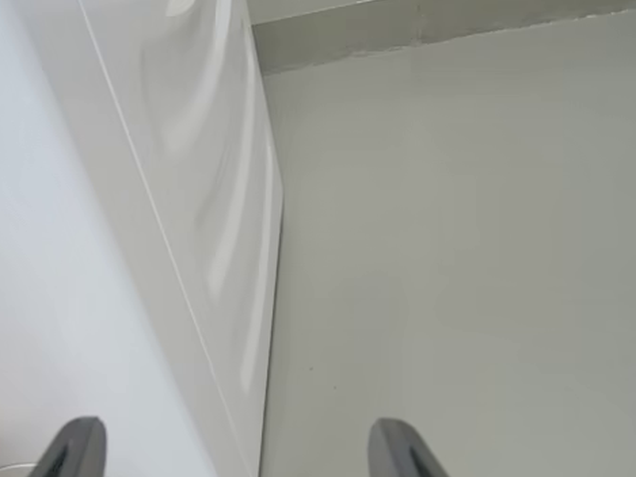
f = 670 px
farther one between the spot at [212, 401] and the spot at [152, 374] ... The spot at [212, 401]
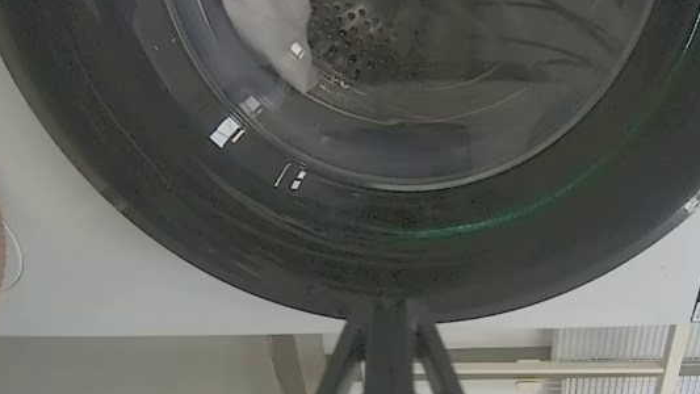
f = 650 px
farther one between the door at [74, 86] and the spot at [150, 285] ... The spot at [150, 285]
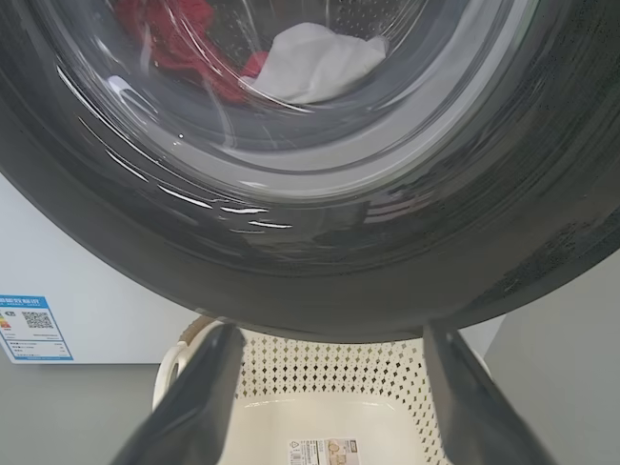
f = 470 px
farther one between the spot at [567, 368] and the clothes at [179, 24] ... The spot at [567, 368]
